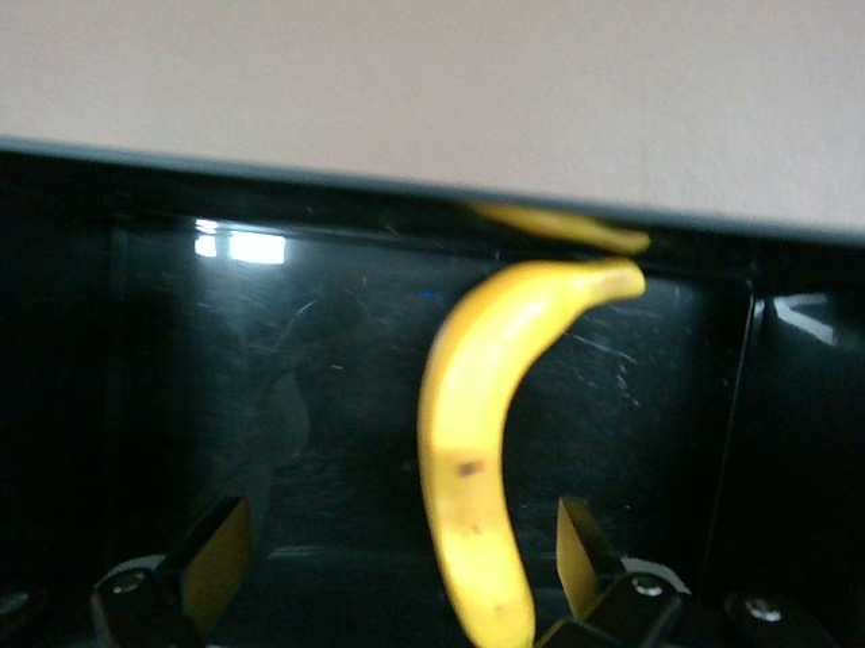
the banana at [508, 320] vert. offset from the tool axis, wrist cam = Up: 6.2 centimeters.
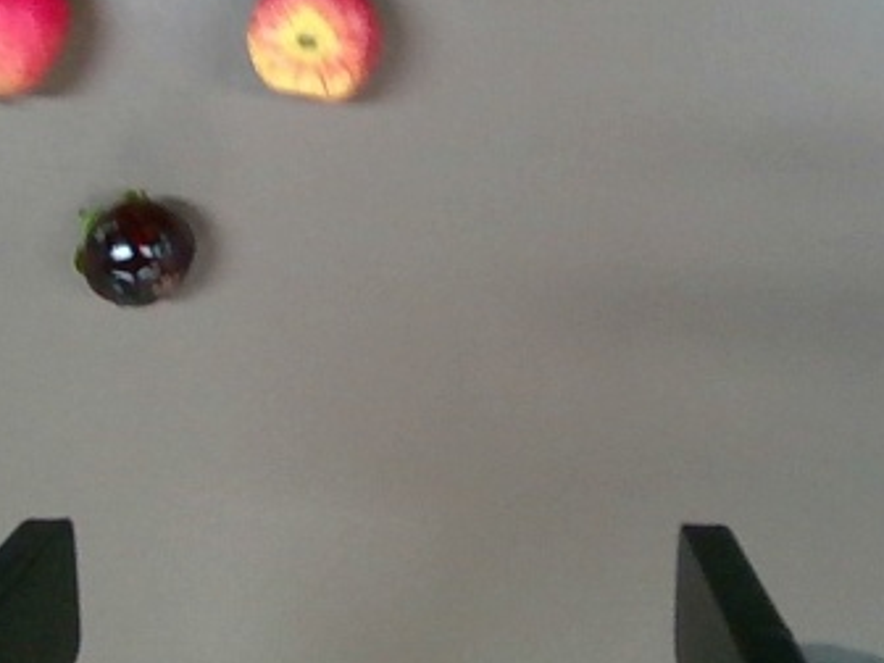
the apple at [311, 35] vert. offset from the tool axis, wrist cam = Up: 10.9 centimeters.
